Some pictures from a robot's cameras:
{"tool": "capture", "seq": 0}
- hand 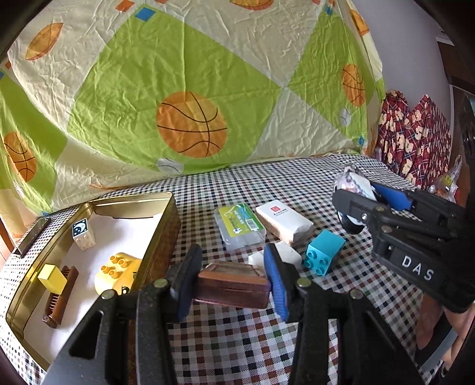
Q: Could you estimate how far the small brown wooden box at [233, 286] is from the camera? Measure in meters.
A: 0.088
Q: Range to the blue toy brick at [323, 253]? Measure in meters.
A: 0.164
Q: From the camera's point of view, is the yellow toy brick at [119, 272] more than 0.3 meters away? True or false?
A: false
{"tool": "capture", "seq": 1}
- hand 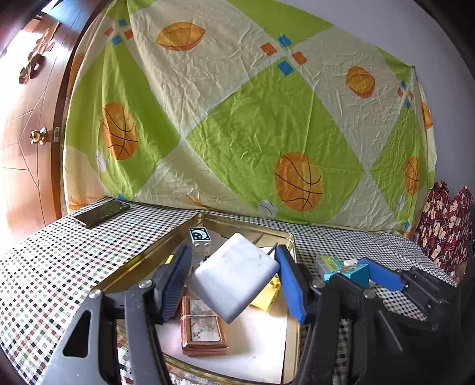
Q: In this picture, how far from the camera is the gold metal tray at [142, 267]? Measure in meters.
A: 0.209
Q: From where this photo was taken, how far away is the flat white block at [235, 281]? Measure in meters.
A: 0.094
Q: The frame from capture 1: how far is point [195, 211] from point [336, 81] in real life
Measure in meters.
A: 0.575
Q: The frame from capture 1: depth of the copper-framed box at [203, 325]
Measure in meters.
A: 0.147
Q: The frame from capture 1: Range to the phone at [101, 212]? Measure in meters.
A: 0.370
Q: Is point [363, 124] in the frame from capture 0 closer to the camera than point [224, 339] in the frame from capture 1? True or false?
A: false
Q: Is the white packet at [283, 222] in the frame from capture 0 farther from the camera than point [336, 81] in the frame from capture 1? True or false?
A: false
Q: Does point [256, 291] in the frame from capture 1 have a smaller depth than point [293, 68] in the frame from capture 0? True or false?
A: true
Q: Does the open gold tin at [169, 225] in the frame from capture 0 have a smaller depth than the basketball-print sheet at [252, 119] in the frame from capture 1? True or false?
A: true
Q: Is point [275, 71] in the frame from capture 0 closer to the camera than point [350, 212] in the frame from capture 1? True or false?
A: true
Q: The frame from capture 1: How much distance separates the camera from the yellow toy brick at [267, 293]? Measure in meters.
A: 0.187
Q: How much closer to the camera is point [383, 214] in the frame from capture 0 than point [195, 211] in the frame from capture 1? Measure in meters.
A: 0.420
